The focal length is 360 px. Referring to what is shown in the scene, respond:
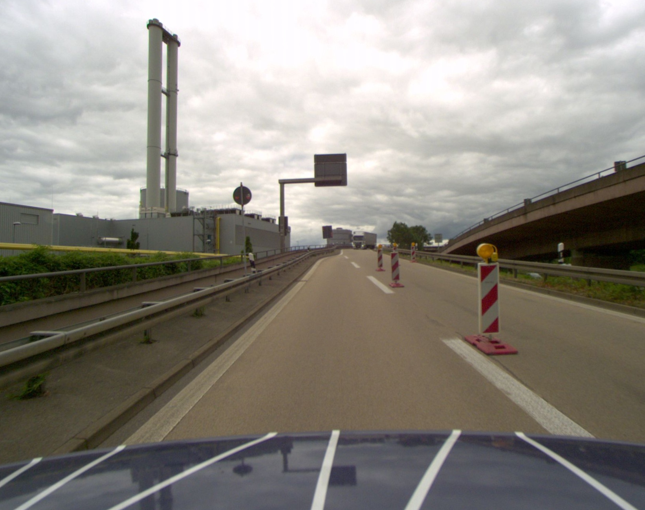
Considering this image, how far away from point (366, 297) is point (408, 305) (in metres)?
2.11

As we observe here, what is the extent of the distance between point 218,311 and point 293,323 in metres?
2.13

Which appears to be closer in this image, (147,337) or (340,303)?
(147,337)

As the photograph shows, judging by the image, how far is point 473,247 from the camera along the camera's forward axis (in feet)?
129

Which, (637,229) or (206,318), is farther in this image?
(637,229)

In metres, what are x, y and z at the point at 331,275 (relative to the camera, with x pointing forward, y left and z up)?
(19.18, -0.51, -1.11)

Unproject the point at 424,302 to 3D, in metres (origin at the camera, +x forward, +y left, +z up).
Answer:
(10.07, -2.93, -1.36)

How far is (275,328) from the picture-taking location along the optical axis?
25.2ft

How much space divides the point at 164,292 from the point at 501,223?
85.6 ft

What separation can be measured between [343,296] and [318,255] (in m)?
26.8

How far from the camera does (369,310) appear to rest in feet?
30.8

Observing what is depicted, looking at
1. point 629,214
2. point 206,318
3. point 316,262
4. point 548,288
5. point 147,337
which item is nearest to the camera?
point 147,337

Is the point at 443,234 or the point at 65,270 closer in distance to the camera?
the point at 65,270

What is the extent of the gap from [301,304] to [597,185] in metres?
16.5

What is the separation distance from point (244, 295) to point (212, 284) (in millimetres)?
1102

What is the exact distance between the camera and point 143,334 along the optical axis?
15.8ft

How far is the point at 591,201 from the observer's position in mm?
17674

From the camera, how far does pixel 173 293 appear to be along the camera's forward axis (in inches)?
331

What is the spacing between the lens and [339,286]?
1464 centimetres

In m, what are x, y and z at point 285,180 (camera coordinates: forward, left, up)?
(29.93, 2.99, 6.20)

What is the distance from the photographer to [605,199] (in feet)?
55.2

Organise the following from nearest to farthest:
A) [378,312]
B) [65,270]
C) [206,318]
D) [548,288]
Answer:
[206,318]
[378,312]
[65,270]
[548,288]

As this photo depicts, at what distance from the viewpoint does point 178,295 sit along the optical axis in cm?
875
